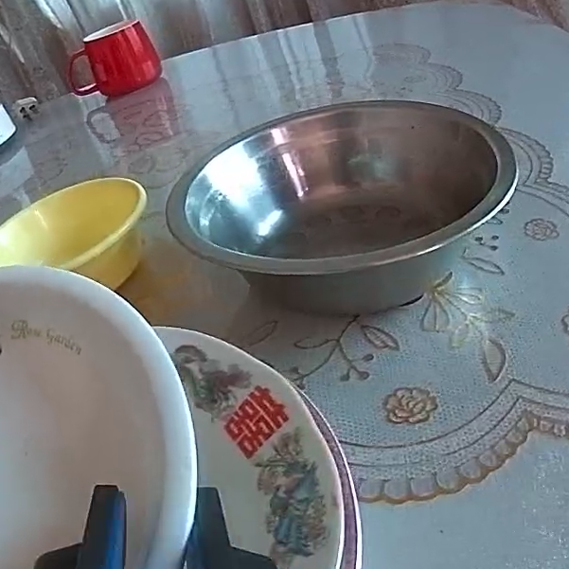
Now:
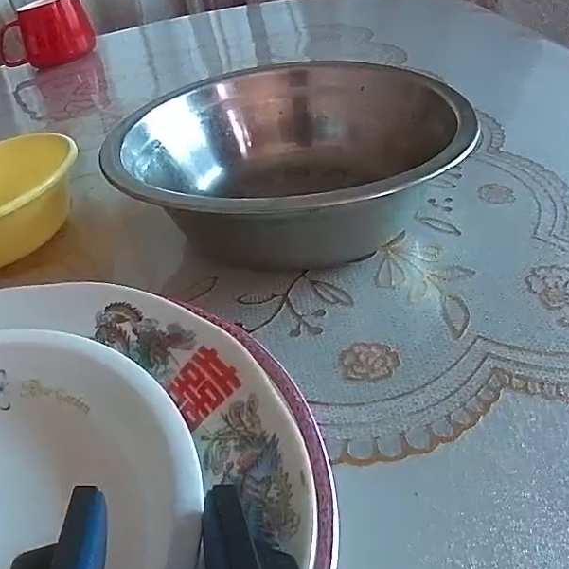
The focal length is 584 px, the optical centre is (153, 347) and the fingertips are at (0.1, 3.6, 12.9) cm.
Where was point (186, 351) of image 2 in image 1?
[244, 389]
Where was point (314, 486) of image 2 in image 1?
[343, 508]
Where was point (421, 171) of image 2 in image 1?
[461, 224]
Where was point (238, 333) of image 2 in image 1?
[292, 378]
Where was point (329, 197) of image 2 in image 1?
[374, 257]
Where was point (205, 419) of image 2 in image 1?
[259, 449]
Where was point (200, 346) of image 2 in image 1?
[255, 385]
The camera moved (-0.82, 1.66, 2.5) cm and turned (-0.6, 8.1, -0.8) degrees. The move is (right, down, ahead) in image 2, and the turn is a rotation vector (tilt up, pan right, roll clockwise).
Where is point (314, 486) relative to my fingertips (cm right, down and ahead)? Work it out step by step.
In image 1: (343, 508)
Lens distortion: too large to triangulate
Depth ≈ 12.3 cm
Right of the camera ≈ 3.6 cm
Down from the camera ≈ 3.1 cm
From the fingertips = (right, down, depth) - fingertips = (3.6, 3.1, 12.3) - (0.1, 3.6, 12.9) = (3.5, -0.5, -0.6) cm
Between the fingers? maybe
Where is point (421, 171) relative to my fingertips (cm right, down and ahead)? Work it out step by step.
In image 1: (461, 224)
Lens distortion: too large to triangulate
Depth ≈ 18.7 cm
Right of the camera ≈ 9.6 cm
Down from the camera ≈ -6.3 cm
From the fingertips = (right, down, depth) - fingertips = (9.6, -6.3, 18.7) - (0.1, 3.6, 12.9) = (9.5, -9.9, 5.8) cm
Between the fingers? no
